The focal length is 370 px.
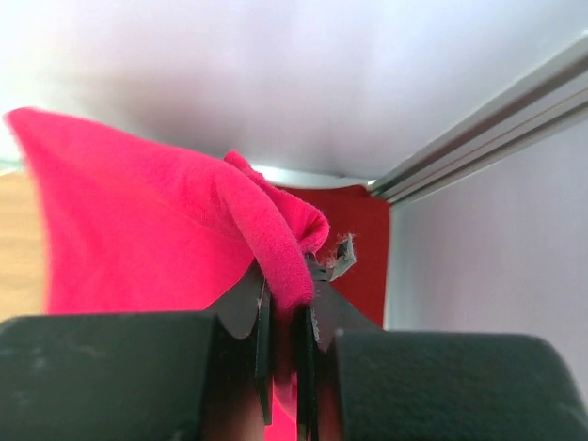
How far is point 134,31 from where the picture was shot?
18.2 cm

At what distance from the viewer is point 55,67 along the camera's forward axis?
0.214m

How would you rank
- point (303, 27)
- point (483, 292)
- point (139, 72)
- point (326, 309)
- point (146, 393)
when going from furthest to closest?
point (483, 292)
point (139, 72)
point (303, 27)
point (326, 309)
point (146, 393)

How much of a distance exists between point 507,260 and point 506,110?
3.92 inches

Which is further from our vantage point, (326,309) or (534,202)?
(534,202)

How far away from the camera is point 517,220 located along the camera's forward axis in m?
0.243

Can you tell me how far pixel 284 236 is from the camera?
0.350ft

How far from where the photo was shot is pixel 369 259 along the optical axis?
0.373 meters

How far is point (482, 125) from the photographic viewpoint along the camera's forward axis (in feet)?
0.843

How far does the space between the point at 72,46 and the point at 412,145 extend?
25.1 centimetres

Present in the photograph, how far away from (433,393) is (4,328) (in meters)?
0.039

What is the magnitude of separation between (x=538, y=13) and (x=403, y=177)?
208 mm

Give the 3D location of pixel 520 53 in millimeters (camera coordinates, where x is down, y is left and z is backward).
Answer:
(-87, -118, -189)

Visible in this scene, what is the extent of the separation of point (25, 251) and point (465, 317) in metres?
0.368

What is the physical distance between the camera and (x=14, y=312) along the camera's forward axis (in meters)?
0.304

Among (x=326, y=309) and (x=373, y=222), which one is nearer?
(x=326, y=309)

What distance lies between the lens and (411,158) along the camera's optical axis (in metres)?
0.340

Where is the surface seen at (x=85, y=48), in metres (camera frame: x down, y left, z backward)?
(-0.093, 0.113, -0.196)

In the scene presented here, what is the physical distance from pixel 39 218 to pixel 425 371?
0.375 metres

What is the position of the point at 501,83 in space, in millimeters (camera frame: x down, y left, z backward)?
(-82, -124, -217)

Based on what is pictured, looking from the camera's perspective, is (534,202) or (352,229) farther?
(352,229)

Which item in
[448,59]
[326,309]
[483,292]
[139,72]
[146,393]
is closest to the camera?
[146,393]

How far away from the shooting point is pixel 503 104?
0.768ft
